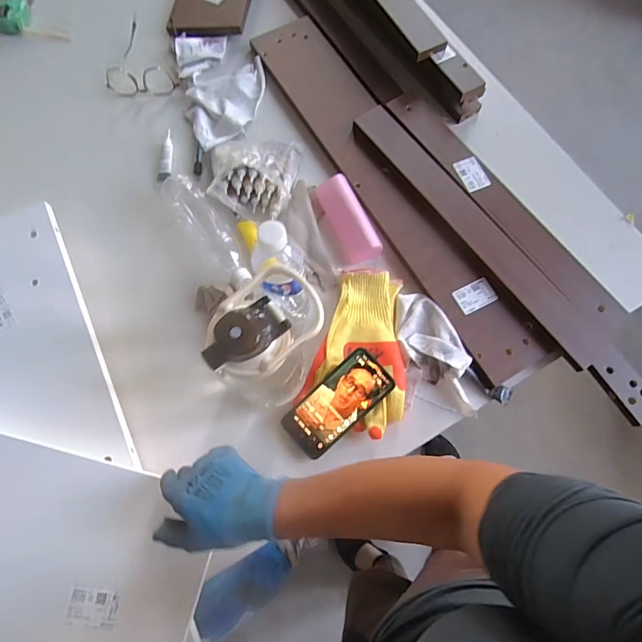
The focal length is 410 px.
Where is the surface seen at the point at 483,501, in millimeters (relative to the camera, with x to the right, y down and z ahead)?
(118, 131, 298)

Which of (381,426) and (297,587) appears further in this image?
(297,587)

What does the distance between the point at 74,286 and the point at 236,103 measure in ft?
1.47

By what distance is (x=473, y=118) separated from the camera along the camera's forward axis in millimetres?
769

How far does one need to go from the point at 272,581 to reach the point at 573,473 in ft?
3.35

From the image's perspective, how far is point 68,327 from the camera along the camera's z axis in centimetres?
61.0

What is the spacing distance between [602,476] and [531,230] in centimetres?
114.4

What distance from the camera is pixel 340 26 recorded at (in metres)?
0.85

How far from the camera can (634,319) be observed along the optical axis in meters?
1.49

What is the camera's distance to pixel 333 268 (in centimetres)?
67.8

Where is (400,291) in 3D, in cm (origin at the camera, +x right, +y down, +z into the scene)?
(12.7, -4.8, 65.7)

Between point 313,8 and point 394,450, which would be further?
point 313,8

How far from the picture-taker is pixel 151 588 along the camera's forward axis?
48.3 centimetres

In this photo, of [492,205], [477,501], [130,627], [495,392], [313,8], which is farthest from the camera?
[313,8]

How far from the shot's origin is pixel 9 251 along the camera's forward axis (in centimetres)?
63.9

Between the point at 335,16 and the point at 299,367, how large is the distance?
757mm

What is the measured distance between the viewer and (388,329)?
629 mm

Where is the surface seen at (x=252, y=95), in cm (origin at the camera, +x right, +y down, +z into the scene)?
(-13.2, -43.4, 78.9)

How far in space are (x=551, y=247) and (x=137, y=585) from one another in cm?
73.7

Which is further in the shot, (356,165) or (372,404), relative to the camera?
(356,165)

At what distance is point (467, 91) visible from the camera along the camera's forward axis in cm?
70.8

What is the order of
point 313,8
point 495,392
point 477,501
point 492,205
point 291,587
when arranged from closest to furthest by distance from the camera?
point 477,501, point 495,392, point 492,205, point 313,8, point 291,587
